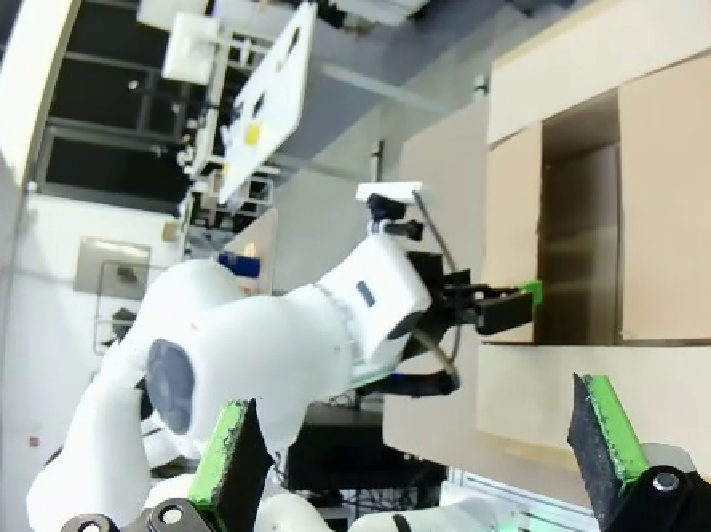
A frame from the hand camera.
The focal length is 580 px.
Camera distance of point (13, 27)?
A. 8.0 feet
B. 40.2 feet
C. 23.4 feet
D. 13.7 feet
D
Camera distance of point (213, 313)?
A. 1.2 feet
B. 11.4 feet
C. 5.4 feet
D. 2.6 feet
A
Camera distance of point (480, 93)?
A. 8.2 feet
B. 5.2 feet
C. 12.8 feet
A
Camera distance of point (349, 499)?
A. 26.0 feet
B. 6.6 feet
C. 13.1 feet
B
